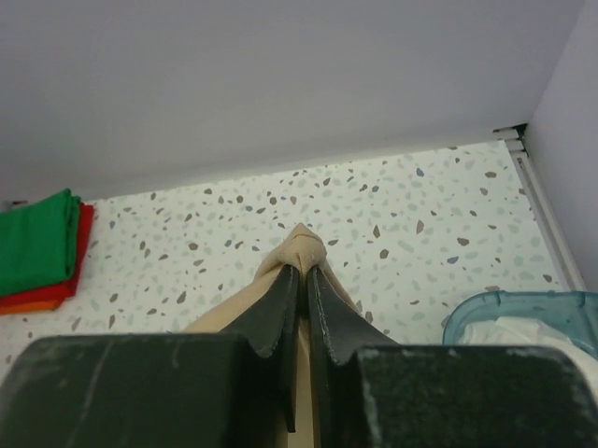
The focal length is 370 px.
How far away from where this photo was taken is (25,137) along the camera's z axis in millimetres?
693

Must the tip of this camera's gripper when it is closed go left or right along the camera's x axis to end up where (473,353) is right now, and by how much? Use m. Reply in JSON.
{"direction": "right", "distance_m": 0.016}

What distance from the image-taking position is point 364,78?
0.61 meters

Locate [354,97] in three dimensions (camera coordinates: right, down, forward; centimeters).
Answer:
(8.4, -23.0, 63.8)

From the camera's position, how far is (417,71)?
59.5 cm

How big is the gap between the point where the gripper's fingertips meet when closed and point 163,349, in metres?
0.12

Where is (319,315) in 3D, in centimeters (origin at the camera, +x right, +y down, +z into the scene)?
(0.3, 2.2, 9.3)

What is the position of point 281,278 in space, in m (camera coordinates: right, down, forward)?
(-0.008, 0.017, 0.125)

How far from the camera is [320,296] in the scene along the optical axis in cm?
10.6

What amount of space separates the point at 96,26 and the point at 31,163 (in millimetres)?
396

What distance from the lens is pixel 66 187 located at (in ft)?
2.73

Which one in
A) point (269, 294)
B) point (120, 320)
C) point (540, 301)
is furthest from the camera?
point (120, 320)

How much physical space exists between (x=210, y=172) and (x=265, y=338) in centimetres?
74.4

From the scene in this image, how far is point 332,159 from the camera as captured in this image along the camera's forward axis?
74.4cm

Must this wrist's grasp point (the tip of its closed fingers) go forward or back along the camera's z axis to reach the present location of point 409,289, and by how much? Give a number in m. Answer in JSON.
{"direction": "forward", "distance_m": 0.437}

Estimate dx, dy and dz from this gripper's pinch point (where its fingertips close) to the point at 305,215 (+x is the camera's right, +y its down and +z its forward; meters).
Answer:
(-0.001, -0.045, 0.544)

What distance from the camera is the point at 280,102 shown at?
0.64 meters

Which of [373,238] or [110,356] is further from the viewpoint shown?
[373,238]

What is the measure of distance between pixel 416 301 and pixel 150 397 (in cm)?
58.4

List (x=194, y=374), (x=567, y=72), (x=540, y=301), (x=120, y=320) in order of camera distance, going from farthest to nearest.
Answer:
(x=120, y=320)
(x=567, y=72)
(x=540, y=301)
(x=194, y=374)

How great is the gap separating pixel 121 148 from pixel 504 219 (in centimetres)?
72.4

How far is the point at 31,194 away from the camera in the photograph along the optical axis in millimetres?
845

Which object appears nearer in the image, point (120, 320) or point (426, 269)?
point (426, 269)

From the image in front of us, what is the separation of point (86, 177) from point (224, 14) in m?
0.51

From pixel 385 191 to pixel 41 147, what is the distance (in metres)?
0.68

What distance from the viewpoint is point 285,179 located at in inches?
29.24

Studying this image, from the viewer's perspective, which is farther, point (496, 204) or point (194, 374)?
point (496, 204)
